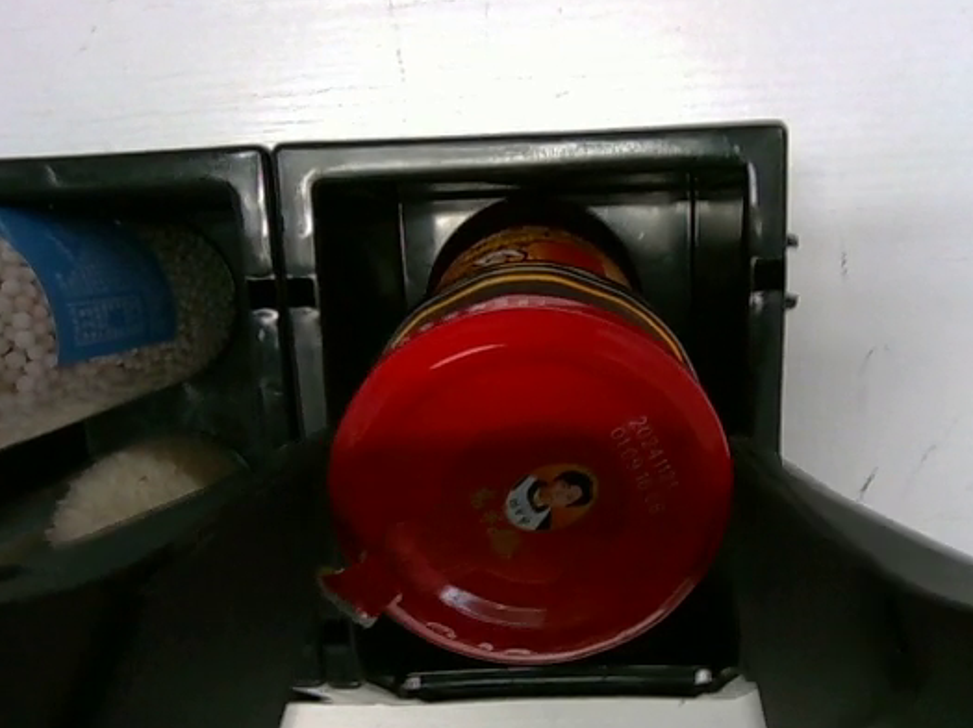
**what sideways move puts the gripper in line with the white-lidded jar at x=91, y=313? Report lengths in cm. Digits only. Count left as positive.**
+10.8

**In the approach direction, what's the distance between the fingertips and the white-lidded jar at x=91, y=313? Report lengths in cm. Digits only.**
3.8

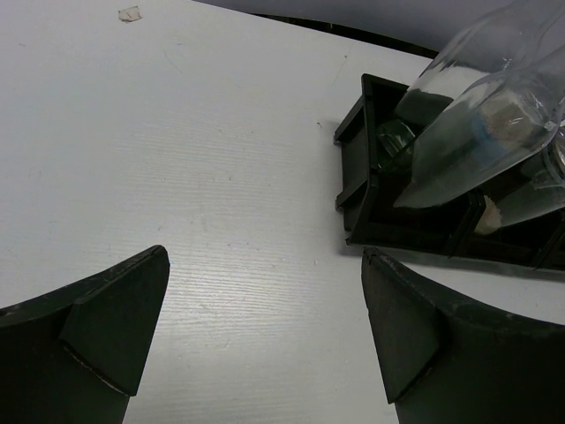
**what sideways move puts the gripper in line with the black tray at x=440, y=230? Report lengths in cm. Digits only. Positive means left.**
-18.2

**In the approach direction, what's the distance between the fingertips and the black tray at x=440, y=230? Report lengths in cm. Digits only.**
14.3

